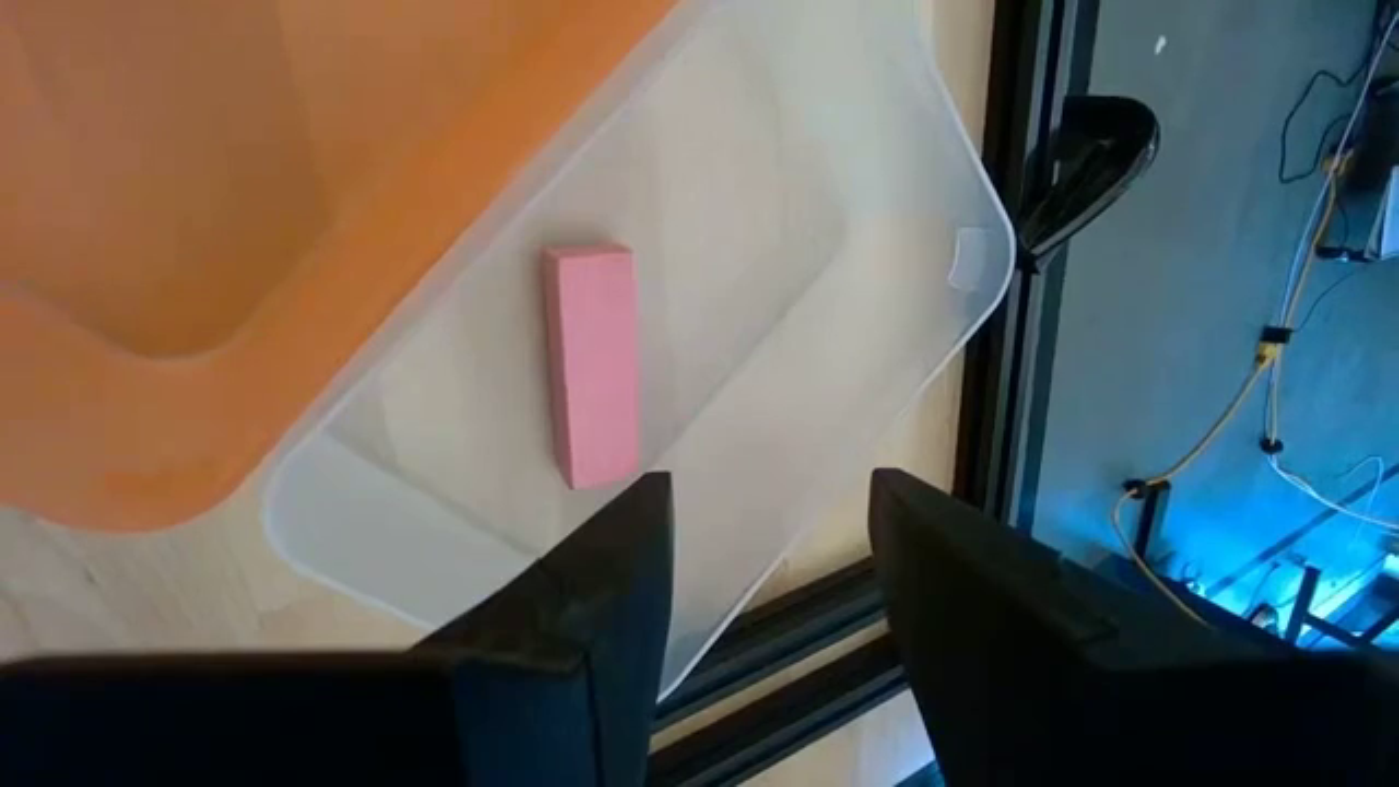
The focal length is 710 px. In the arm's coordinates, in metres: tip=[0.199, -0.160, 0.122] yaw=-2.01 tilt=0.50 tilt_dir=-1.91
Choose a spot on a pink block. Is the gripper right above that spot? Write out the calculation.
Pink block: at (591, 274)
Going straight down, the gripper lands at: (530, 336)
Error right in the image: about 0.015 m
Error up in the image: about 0.020 m
Image right, in the arm's axes = (cos(yaw), sin(yaw)) = (cos(-2.01), sin(-2.01)) = (-0.425, -0.905)
Image up, in the arm's axes = (-sin(yaw), cos(yaw)) = (0.905, -0.425)
Move = error right * image right + error up * image up = 0.015 * (-0.425, -0.905) + 0.020 * (0.905, -0.425) = (0.012, -0.022) m
New position = tip + move = (0.199, -0.160) + (0.012, -0.022) = (0.211, -0.182) m
Length of the move = sqrt(0.012^2 + (-0.022)^2) = 0.025 m
Lined up (within 0.02 m)? 0.025 >= 0.02, so no
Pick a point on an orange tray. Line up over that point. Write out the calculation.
Orange tray: at (265, 145)
Going straight down, the gripper lands at: (530, 336)
Error right in the image: about -0.063 m
Error up in the image: about 0.054 m
Image right, in the arm's axes = (cos(yaw), sin(yaw)) = (cos(-2.01), sin(-2.01)) = (-0.425, -0.905)
Image up, in the arm's axes = (-sin(yaw), cos(yaw)) = (0.905, -0.425)
Move = error right * image right + error up * image up = -0.063 * (-0.425, -0.905) + 0.054 * (0.905, -0.425) = (0.076, 0.034) m
New position = tip + move = (0.199, -0.160) + (0.076, 0.034) = (0.275, -0.126) m
Length of the move = sqrt(0.076^2 + 0.034^2) = 0.083 m
Lined up already (within 0.02 m)? 0.083 >= 0.02, so no
